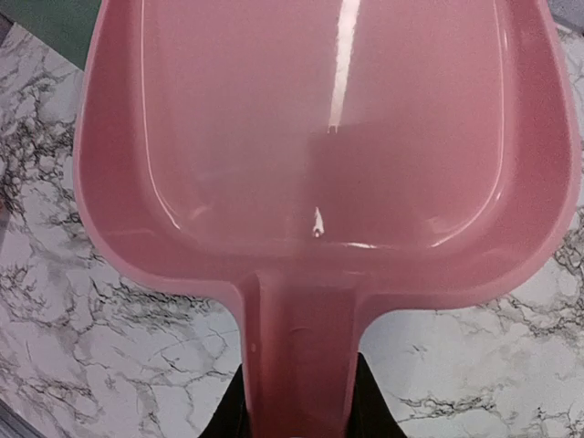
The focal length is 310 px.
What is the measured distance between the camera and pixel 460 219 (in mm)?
87

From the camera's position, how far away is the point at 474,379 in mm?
225

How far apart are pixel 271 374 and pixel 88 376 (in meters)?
0.331

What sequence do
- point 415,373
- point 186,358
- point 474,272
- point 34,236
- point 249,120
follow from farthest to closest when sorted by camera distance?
1. point 34,236
2. point 186,358
3. point 415,373
4. point 249,120
5. point 474,272

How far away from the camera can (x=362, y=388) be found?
0.246 ft

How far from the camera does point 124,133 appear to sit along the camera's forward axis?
3.73 inches

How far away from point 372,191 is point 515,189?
4.7cm

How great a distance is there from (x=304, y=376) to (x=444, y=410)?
25.3 cm

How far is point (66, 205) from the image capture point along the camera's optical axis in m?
0.313

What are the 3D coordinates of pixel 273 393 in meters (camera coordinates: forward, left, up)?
(0.068, 0.003, -0.042)

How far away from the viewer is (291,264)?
0.283 ft

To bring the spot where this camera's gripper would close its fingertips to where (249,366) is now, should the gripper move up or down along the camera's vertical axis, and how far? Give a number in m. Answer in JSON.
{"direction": "up", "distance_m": 0.018}

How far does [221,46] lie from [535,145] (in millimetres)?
106

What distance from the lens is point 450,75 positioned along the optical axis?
8.3cm

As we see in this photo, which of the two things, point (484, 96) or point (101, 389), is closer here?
point (484, 96)

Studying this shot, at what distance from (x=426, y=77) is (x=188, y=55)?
0.079 meters

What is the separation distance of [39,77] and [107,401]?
1.603ft

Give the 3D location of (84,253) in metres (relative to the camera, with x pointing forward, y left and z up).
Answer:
(0.298, 0.221, -0.040)

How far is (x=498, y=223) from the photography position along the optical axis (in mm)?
80

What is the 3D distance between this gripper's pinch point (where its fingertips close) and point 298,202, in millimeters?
56

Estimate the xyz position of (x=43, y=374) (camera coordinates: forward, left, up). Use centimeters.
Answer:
(28.2, 30.6, -20.0)

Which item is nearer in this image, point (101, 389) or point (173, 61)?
point (173, 61)

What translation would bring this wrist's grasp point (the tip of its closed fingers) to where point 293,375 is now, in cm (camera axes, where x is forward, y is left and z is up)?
(-2.6, -0.1, 1.5)

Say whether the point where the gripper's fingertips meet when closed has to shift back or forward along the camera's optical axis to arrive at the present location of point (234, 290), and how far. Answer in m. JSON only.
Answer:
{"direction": "back", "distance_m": 0.028}

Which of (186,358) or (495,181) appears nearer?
(495,181)

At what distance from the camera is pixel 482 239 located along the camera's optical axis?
82 millimetres

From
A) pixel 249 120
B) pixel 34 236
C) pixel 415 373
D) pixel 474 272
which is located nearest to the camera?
pixel 474 272
